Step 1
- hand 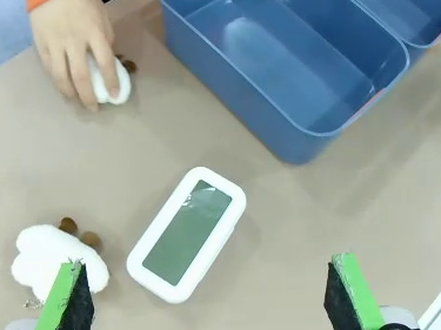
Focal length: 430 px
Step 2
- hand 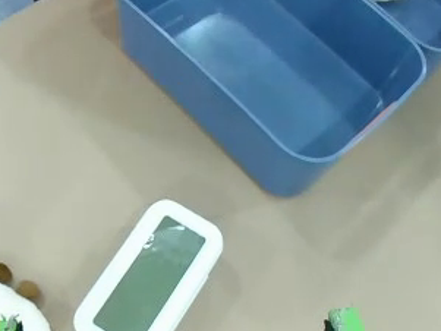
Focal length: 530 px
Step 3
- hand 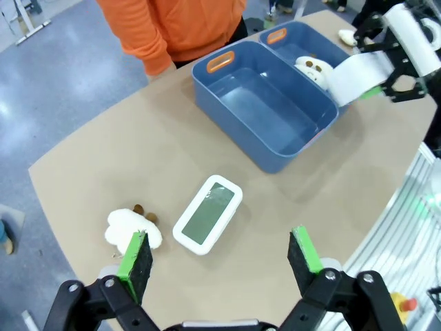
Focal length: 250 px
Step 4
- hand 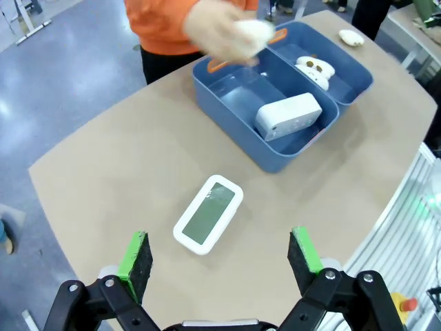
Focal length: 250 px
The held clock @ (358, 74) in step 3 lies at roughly eleven inches from the camera.
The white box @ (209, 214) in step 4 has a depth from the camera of sixteen inches.
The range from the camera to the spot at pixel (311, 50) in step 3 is twenty-five inches.
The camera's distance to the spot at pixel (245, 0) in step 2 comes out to twenty-four inches.
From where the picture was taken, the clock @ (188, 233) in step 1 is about sixteen inches away.
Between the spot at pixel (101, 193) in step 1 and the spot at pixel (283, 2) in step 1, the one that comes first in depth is the spot at pixel (101, 193) in step 1.
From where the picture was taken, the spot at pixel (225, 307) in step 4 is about fifteen inches away.
